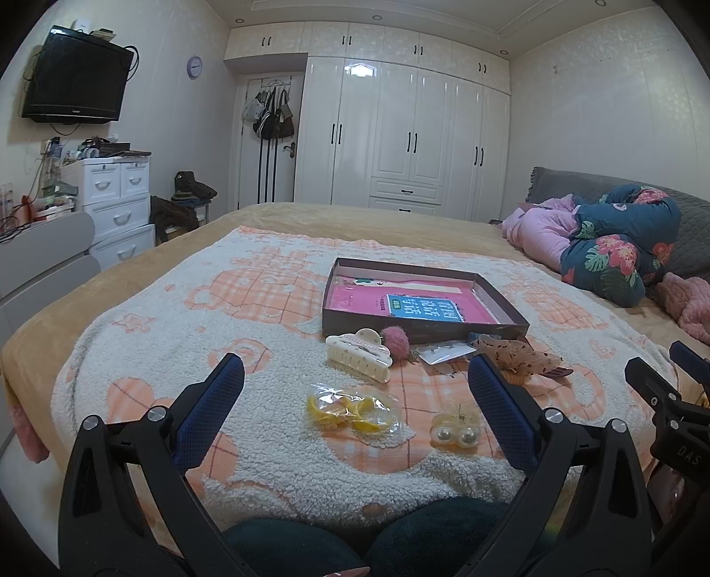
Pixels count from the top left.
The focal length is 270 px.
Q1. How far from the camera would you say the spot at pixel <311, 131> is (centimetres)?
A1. 254.2 cm

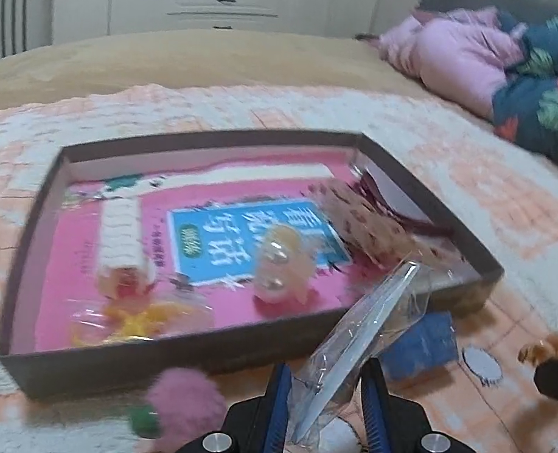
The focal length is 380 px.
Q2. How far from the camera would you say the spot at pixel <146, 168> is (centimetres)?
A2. 33.7 cm

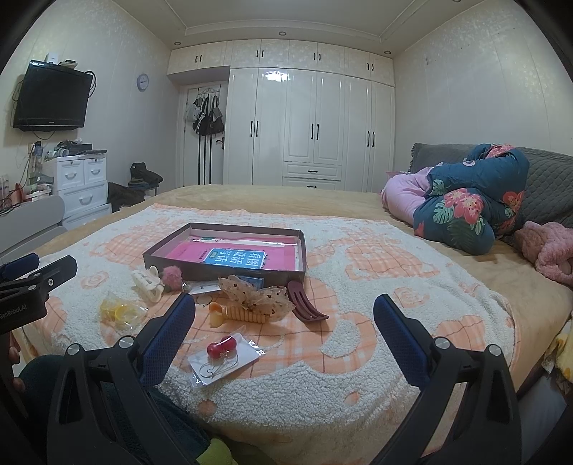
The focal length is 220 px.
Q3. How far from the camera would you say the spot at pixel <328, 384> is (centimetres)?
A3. 18.4 cm

